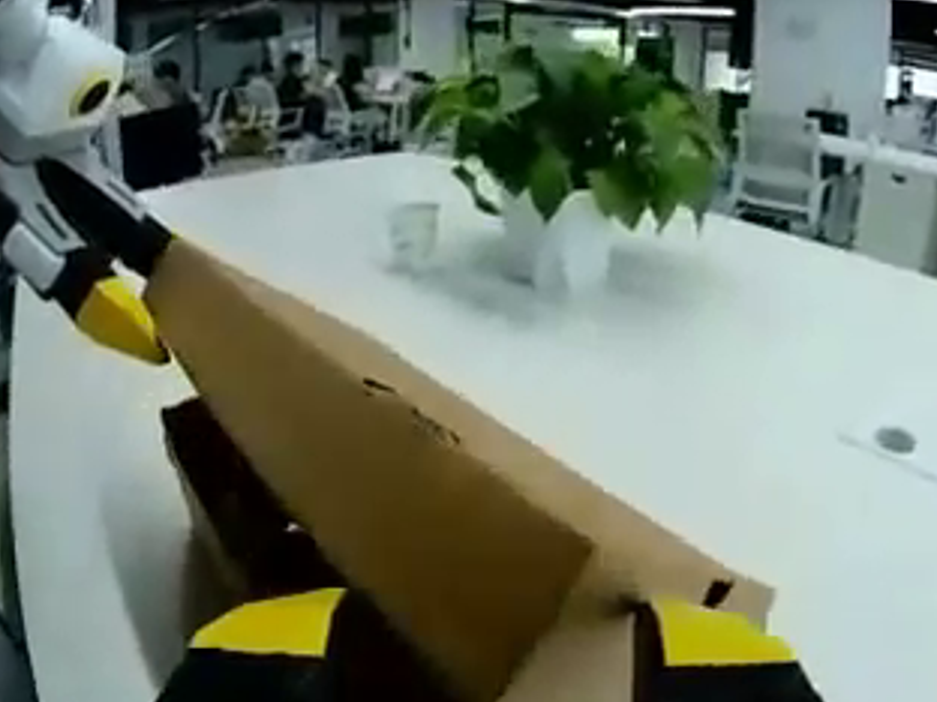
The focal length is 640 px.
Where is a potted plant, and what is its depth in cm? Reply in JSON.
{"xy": [575, 145], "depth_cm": 66.9}
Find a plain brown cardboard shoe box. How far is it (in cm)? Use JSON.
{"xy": [328, 463], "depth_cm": 14.1}
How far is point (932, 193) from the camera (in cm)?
241.8
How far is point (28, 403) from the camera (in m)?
0.48
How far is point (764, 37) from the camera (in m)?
4.85
